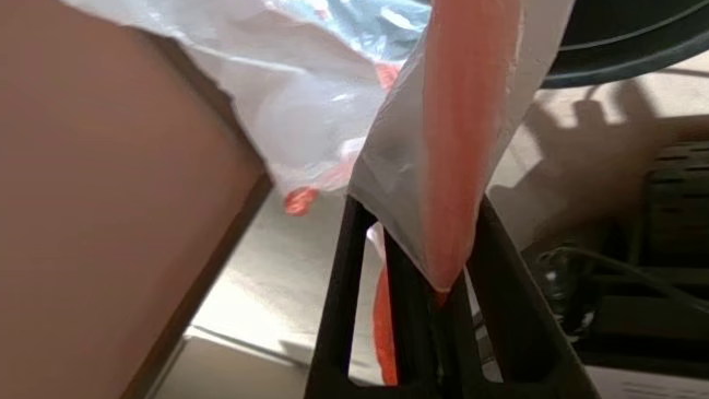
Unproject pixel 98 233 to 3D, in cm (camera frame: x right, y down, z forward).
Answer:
(-25.5, 3.4, 70.5)

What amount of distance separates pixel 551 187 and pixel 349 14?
349 mm

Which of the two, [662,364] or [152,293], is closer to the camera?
[662,364]

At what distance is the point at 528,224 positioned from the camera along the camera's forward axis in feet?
2.67

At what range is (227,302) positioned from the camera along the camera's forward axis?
1355 mm

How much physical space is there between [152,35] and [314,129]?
0.29 m

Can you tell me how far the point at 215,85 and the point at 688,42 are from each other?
0.64 m

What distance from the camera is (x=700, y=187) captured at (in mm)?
546

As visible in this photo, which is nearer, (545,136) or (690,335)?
(690,335)

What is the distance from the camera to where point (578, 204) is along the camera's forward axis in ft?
2.47

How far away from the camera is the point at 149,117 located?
0.75m

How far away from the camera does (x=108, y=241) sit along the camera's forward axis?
0.71 meters

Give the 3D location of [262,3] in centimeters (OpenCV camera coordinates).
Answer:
(-6.5, -13.9, 49.8)

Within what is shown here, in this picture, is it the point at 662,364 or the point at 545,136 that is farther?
the point at 545,136

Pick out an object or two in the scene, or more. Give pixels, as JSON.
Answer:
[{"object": "full trash bag", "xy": [477, 15]}]

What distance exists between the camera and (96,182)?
2.313ft

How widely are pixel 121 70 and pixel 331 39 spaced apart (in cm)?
32.3

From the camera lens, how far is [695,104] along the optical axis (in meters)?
0.59
